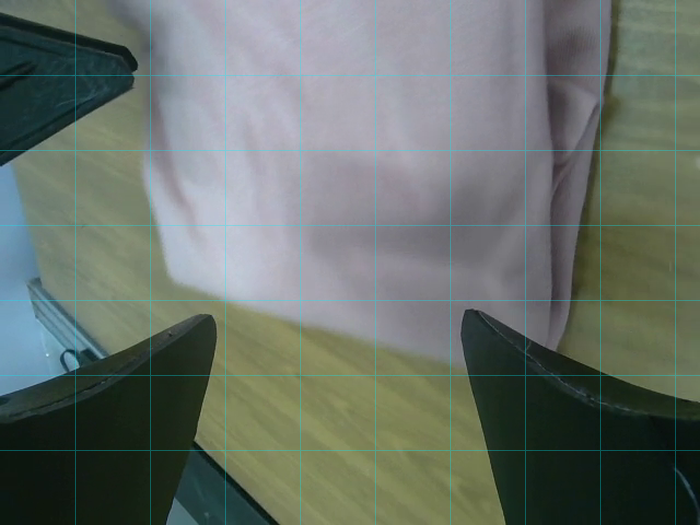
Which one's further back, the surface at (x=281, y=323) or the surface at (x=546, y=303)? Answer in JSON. {"estimate": "surface at (x=281, y=323)"}
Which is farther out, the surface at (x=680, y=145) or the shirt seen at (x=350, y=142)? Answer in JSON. {"estimate": "shirt seen at (x=350, y=142)"}
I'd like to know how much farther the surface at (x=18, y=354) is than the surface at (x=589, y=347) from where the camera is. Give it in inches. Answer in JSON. {"estimate_in": 21.8}
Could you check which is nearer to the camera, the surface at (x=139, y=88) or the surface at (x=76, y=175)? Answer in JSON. {"estimate": "surface at (x=139, y=88)"}
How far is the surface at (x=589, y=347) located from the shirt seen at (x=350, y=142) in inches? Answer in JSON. {"estimate_in": 5.0}
